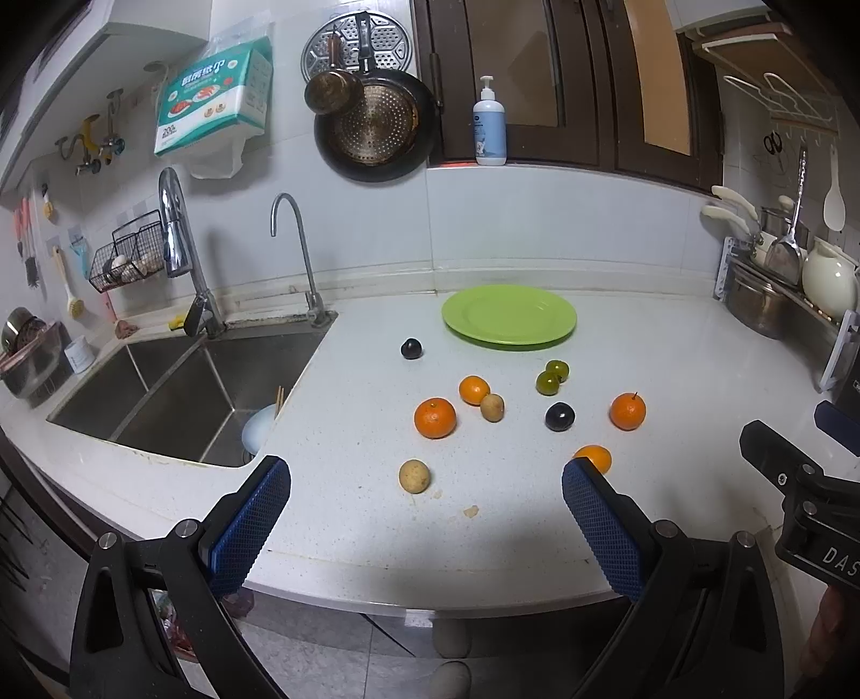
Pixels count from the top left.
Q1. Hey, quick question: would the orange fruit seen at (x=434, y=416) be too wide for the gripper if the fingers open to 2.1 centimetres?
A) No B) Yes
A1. B) Yes

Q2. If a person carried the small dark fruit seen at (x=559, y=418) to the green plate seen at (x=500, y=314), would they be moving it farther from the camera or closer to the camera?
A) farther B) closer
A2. A) farther

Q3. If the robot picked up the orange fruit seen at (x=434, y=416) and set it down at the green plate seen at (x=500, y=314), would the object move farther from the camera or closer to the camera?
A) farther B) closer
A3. A) farther

